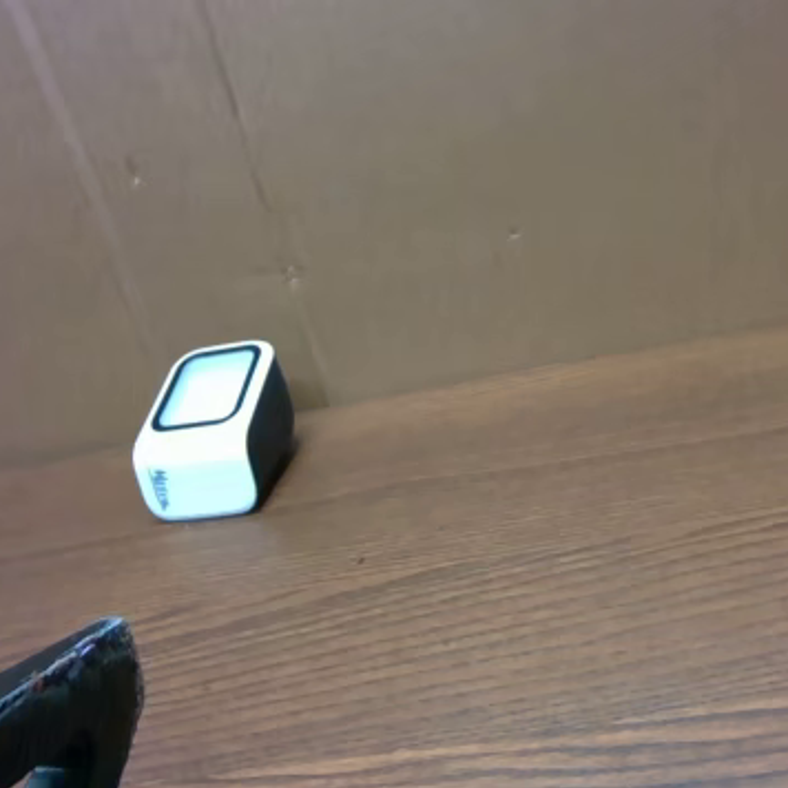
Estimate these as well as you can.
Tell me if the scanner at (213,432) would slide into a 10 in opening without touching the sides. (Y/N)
Y

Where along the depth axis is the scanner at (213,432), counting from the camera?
About 502 mm

